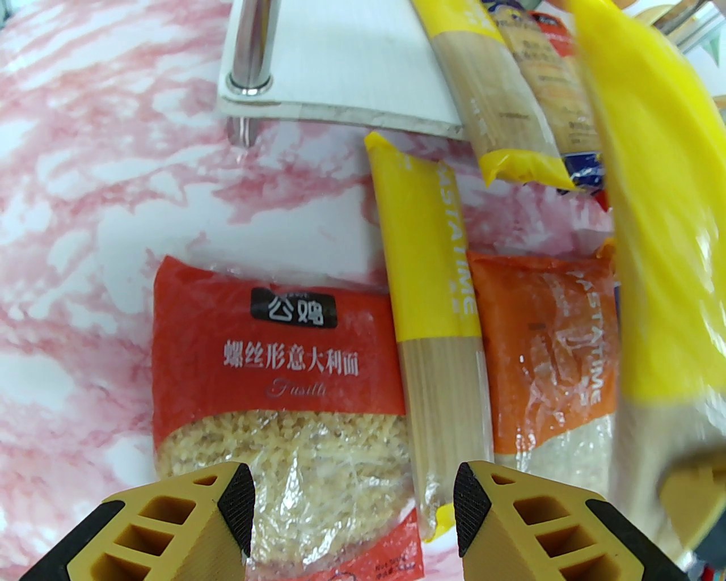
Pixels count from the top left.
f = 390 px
- Is the yellow spaghetti pack at <507, 130> positioned left of the gripper?
= Nope
- Relative to the gripper, is the orange bag at <548, 318> on the left side?
= Nope
- Vertically in the image, from the orange bag at <548, 318> to the yellow spaghetti pack at <507, 130>: up or down?
= up
- Is the gripper's fingertip position past the yellow spaghetti pack at <507, 130> after moving 11 inches forward?
= Yep
- Moving forward 10 inches, would the gripper's fingertips go farther than the orange bag at <548, 318>?
= Yep
